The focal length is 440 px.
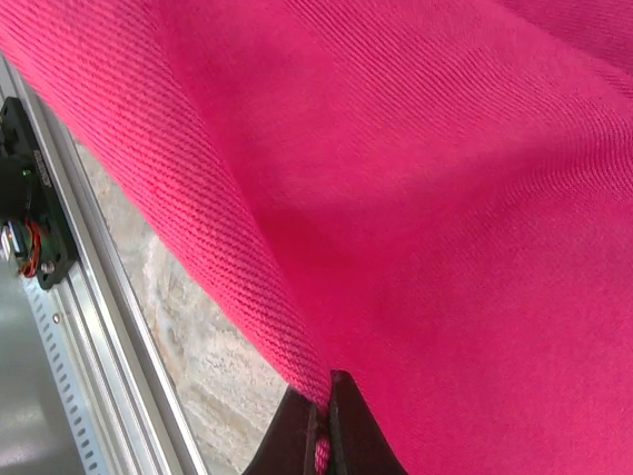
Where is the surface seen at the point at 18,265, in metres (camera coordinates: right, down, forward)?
(-0.285, 0.027, 0.412)

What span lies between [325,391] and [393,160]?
4.08 inches

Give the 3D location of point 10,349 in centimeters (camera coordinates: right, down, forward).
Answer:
(-35.5, 13.0, 50.0)

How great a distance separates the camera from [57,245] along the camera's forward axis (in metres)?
0.40

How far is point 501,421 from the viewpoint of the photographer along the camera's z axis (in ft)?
0.50

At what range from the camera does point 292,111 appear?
161 millimetres

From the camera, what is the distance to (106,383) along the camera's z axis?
0.38 metres

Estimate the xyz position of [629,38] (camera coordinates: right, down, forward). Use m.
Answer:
(0.111, -0.071, 0.155)

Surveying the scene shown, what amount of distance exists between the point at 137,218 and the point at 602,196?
30.7 centimetres

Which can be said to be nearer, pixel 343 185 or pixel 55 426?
pixel 343 185

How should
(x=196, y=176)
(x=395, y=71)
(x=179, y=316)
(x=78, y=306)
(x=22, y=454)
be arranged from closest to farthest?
1. (x=196, y=176)
2. (x=395, y=71)
3. (x=179, y=316)
4. (x=78, y=306)
5. (x=22, y=454)

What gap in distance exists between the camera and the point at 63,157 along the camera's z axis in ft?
1.33

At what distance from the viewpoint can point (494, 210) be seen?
168 millimetres

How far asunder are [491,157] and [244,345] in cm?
19.1

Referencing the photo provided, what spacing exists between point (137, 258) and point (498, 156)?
283 millimetres

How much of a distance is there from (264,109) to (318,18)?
3.7cm

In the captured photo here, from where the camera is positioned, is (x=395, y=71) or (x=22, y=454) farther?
(x=22, y=454)

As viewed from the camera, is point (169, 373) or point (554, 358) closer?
point (554, 358)

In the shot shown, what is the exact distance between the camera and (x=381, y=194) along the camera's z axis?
16.3 centimetres

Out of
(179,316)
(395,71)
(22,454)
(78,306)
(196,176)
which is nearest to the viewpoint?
(196,176)

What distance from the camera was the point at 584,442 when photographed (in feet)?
0.51

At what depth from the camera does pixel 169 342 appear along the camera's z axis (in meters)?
0.33
